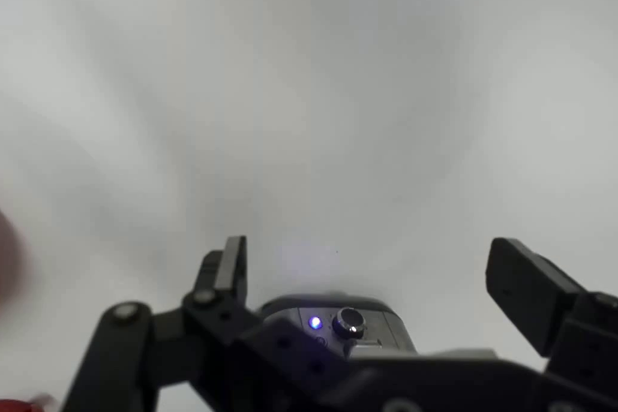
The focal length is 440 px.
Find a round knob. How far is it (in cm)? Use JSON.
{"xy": [350, 320], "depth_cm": 38.0}
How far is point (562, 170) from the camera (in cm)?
39.4
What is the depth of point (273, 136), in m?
0.338
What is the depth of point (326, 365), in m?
0.086
